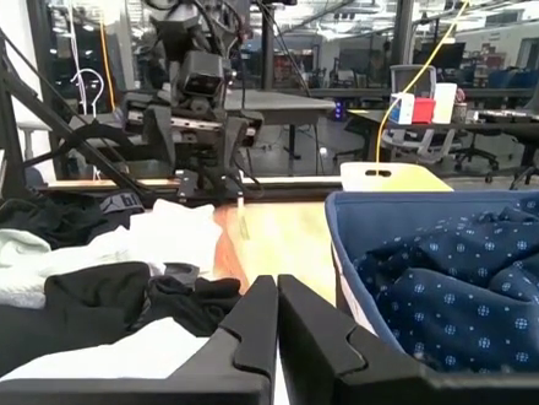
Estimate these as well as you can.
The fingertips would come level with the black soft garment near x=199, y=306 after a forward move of 22.6 cm.
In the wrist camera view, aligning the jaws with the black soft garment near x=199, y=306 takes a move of 5.2 cm to the left and 15.0 cm down.
